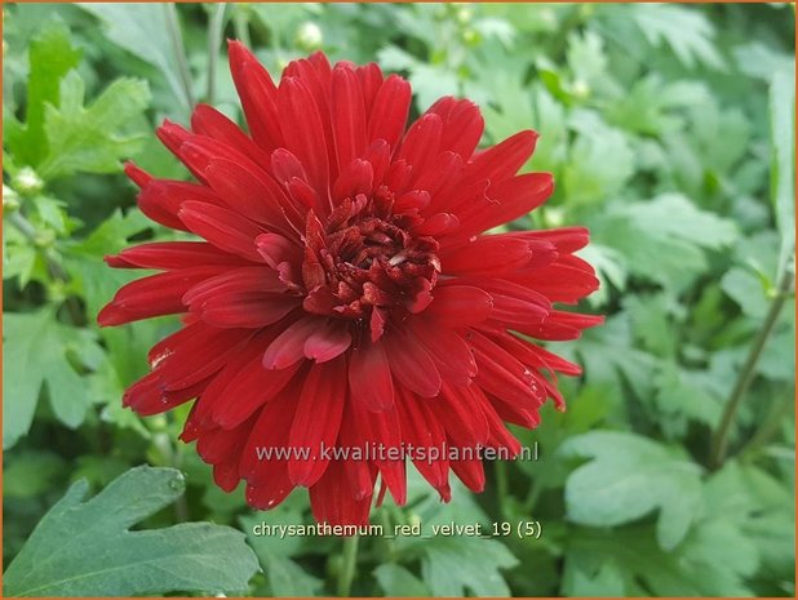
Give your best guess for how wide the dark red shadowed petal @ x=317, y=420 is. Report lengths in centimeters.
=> Probably around 0.6 cm.
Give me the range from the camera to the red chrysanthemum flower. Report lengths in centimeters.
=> Estimated at 19.7 cm.
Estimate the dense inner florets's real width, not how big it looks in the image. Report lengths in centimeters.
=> The dense inner florets: about 1.9 cm.
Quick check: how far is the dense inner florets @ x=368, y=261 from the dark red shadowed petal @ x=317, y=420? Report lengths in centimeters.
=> The distance is about 2.3 cm.
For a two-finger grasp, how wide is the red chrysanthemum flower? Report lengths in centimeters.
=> 6.5 cm or so.
